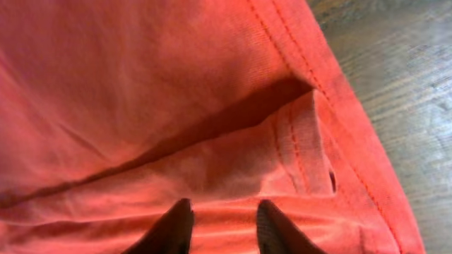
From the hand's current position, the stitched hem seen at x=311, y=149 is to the right.
